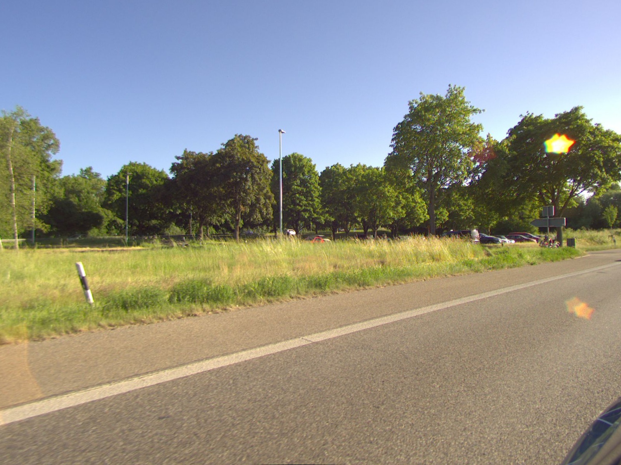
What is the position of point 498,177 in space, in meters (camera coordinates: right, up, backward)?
(16.63, 4.69, -34.55)

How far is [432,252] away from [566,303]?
388 inches

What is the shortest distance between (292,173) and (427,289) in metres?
61.4

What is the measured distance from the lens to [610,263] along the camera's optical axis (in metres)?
18.2

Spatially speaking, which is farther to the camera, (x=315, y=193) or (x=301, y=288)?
(x=315, y=193)

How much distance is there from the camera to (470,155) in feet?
113

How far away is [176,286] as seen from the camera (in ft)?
24.9

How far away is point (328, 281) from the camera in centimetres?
959

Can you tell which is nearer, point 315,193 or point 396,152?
point 396,152

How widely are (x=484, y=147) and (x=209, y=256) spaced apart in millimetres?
27796

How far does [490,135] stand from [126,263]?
3079cm

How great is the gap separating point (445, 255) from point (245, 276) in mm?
11078

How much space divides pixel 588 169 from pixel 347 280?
32.8 meters

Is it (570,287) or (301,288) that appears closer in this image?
(301,288)

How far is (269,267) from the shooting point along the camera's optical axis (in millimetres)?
12578

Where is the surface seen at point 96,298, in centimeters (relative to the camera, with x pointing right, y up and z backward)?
(-376, -111, -665)

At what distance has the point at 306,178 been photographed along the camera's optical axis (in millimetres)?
69081

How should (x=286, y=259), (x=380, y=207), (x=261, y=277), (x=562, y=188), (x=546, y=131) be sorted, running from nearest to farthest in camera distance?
1. (x=261, y=277)
2. (x=286, y=259)
3. (x=546, y=131)
4. (x=562, y=188)
5. (x=380, y=207)

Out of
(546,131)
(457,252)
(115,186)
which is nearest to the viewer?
(457,252)

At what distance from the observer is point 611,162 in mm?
32210

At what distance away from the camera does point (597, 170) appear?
32020 millimetres

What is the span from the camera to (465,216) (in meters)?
72.2

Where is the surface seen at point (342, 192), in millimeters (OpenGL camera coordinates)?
(4579, 5566, -55977)
